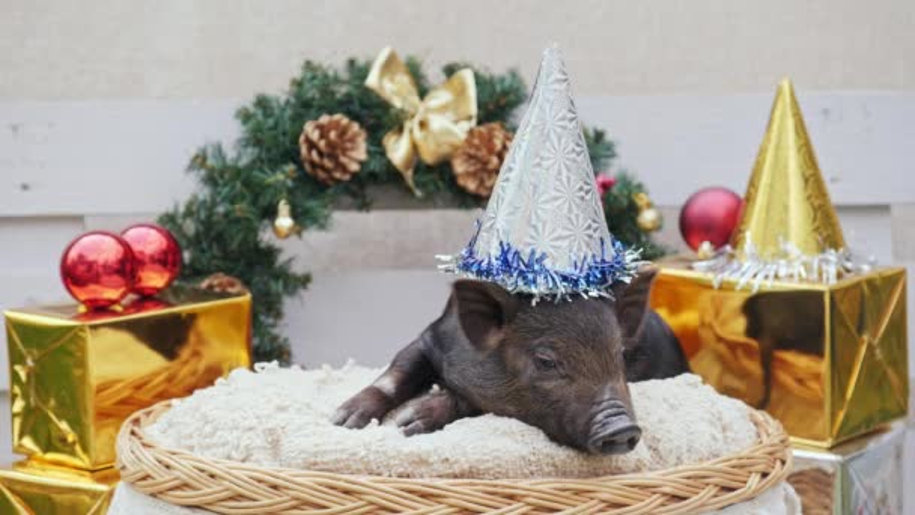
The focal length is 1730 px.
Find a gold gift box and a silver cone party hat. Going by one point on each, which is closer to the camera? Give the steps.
Gold gift box: pixel (798, 345), depth ≈ 140.8 cm
Silver cone party hat: pixel (545, 208), depth ≈ 112.1 cm
Depths: 112.1 < 140.8
Closer to the camera: silver cone party hat
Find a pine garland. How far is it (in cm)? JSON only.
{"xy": [282, 175], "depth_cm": 159.6}
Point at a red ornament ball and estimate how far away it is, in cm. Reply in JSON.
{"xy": [98, 268], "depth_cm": 137.2}
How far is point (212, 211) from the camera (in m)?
1.61
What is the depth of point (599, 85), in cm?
182.1
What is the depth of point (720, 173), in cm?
181.2
